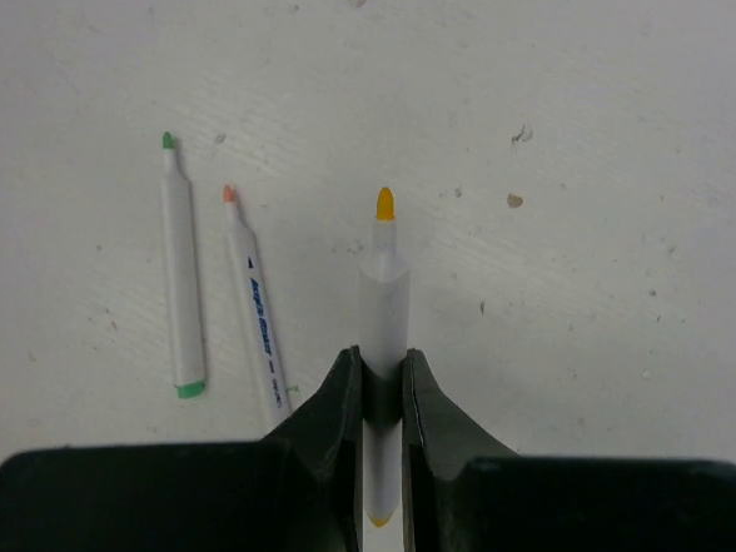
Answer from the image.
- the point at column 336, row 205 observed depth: 21.0 centimeters
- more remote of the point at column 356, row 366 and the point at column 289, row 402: the point at column 289, row 402
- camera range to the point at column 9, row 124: 21.6 centimeters
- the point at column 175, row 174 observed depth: 20.8 centimeters
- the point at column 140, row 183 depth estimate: 21.4 centimeters
